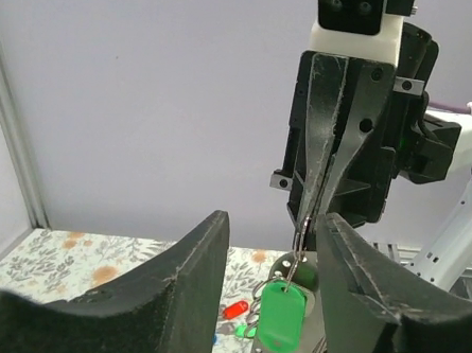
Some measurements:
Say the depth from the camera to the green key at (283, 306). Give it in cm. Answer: Roughly 18.7 cm.
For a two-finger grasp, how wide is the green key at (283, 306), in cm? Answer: That'd be about 2.0 cm.
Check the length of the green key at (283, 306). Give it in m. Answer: Approximately 0.031 m.
